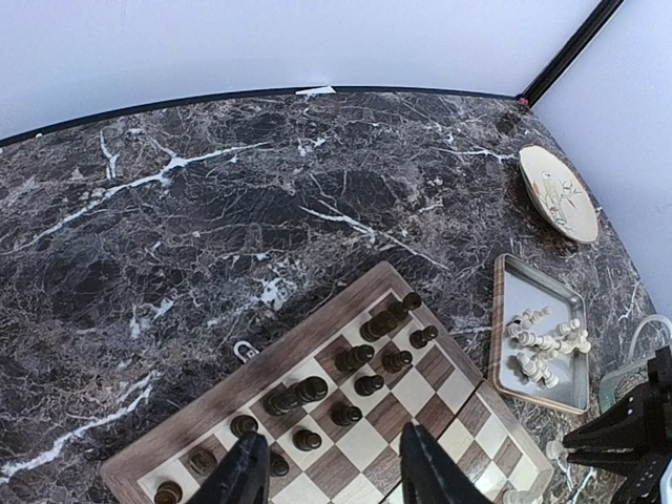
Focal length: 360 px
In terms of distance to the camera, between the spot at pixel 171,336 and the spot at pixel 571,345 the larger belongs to the spot at pixel 571,345.
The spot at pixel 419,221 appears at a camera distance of 394 mm.
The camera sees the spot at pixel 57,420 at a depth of 194 mm.
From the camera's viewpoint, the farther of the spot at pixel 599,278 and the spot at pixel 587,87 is the spot at pixel 587,87.
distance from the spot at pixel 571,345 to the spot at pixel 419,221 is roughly 256 mm
